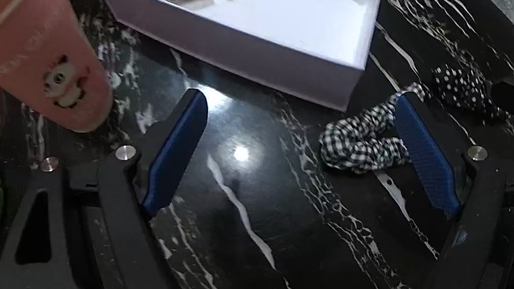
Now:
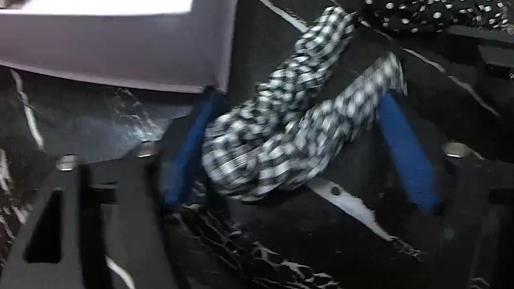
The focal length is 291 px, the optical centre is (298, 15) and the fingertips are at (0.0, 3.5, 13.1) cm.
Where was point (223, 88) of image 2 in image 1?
[345, 108]
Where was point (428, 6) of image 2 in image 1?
[470, 93]
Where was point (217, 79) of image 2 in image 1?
[346, 102]
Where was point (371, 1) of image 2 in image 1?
[439, 81]
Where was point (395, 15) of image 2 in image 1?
[450, 93]
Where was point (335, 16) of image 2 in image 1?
[417, 89]
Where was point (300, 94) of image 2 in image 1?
[383, 124]
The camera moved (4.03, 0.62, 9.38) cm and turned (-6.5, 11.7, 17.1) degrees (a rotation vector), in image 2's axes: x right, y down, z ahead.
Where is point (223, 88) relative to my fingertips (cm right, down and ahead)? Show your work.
Same point in image 1: (345, 108)
Lens distortion: too large to triangulate
Estimated depth: about 12.3 cm
Right of the camera: about -3.3 cm
Down from the camera: about 3.2 cm
Offset = (right, down, depth) - fingertips = (-3.3, 3.2, 12.3) - (0.0, 3.5, 13.1) = (-3.3, -0.3, -0.8) cm
Would closing now pinch that exact spot? maybe
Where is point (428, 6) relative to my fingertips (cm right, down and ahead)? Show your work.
Same point in image 1: (470, 93)
Lens distortion: too large to triangulate
Estimated depth: about 13.8 cm
Right of the camera: about 6.6 cm
Down from the camera: about -0.4 cm
Offset = (right, down, depth) - fingertips = (6.6, -0.4, 13.8) - (0.0, 3.5, 13.1) = (6.6, -3.9, 0.7) cm
Would closing now pinch that exact spot? no
